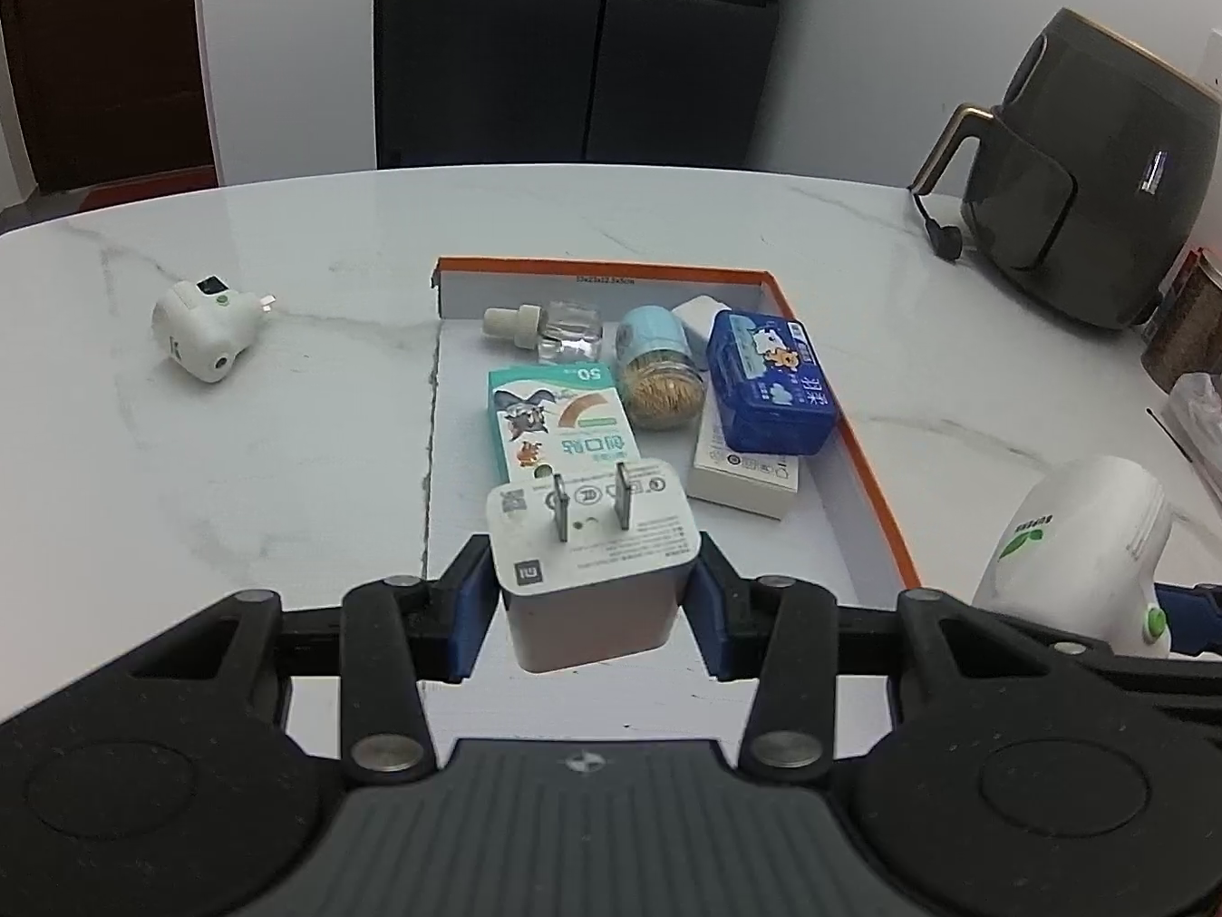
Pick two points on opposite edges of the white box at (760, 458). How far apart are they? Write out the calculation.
True size ≈ 5.9 cm
Opposite edges: (696, 442), (799, 468)
Size in the image = √((799 - 696)² + (468 - 442)²) = 106 px
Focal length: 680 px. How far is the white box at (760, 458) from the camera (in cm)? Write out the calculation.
Depth = focal length × true size / size in the image = 680 × 5.9 / 106 = 37.8 cm
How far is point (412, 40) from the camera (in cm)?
118.0
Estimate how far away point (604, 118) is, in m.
1.40
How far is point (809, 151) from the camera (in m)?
1.38
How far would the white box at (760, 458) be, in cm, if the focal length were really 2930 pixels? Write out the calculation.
Depth = focal length × true size / size in the image = 2930 × 5.9 / 106 = 163.1 cm
